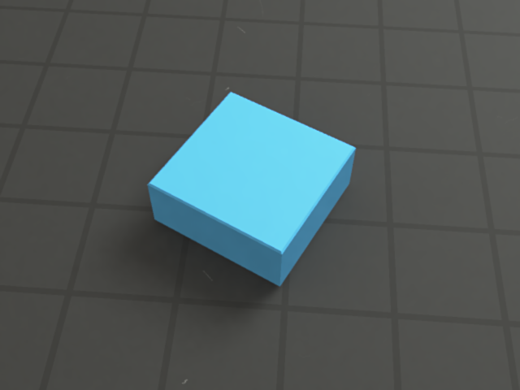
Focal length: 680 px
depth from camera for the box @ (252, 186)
It's roughly 28.3 cm from the lens.
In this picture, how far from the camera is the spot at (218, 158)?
About 29.2 cm from the camera.
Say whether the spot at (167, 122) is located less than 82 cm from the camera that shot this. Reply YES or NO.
YES
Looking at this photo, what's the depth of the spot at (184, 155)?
Close to 29.2 cm.
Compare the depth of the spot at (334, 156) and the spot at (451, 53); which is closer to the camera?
It's the spot at (334, 156).
